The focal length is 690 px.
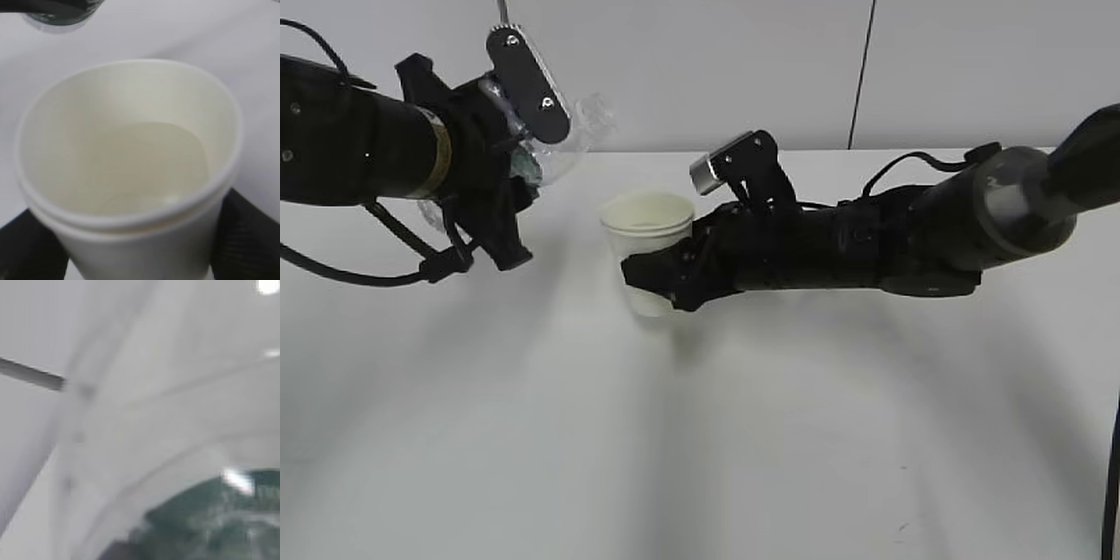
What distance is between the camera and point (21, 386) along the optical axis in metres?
0.388

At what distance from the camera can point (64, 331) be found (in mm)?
385

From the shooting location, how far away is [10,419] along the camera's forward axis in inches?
15.55

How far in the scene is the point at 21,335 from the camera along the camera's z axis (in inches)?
14.71

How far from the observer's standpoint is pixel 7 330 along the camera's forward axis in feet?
1.209
